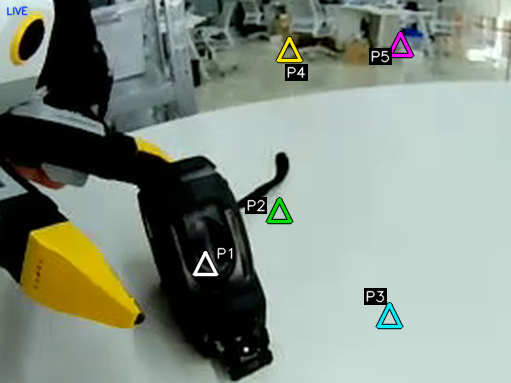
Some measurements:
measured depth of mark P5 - 451.3 cm
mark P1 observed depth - 17.8 cm
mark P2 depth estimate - 31.7 cm
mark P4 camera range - 476.5 cm
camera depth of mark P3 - 20.8 cm
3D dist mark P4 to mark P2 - 480.9 cm
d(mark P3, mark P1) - 10.9 cm
